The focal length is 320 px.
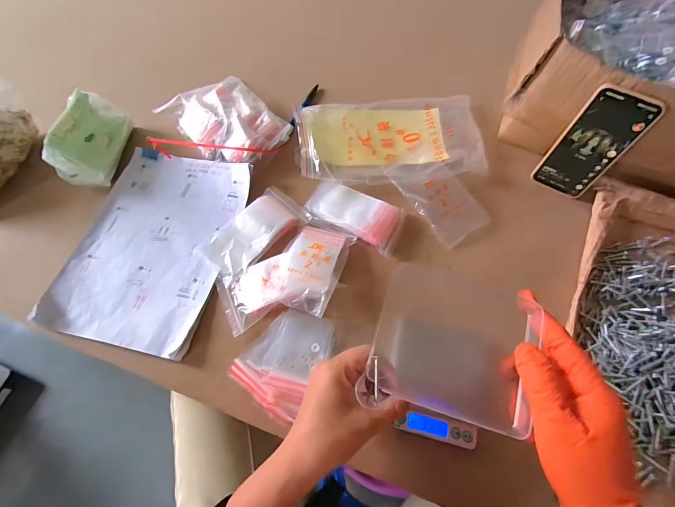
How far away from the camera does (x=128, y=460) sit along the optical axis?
44.97 inches

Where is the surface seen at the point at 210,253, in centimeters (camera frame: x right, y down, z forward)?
(-17.8, 0.0, 45.3)

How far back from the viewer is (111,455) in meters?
1.118

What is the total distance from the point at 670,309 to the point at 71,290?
0.805 m

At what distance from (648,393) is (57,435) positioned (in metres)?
1.485

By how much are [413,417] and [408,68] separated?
975 mm

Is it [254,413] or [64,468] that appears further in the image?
[64,468]

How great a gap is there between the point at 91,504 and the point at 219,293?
1194 mm

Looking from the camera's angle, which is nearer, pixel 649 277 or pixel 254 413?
pixel 254 413

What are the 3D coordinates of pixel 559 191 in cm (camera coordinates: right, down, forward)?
(35.1, -9.8, 51.2)

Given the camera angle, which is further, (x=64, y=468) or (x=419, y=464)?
(x=64, y=468)

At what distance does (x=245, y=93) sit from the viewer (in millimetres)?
558

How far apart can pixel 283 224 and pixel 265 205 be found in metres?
0.041

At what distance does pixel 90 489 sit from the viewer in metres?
1.070

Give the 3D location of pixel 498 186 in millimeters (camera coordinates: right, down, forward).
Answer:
(261, -107, 521)

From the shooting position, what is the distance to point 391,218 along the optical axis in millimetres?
461

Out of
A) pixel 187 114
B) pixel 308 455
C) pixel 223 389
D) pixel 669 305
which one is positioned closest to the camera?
pixel 308 455

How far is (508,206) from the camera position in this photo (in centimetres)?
50.1

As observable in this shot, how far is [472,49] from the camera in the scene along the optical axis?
3.198ft

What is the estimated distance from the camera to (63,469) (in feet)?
3.410

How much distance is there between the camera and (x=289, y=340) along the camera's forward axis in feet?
1.334

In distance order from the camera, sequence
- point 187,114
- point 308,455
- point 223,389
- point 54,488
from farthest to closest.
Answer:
point 54,488, point 187,114, point 223,389, point 308,455

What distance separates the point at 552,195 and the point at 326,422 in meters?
0.485
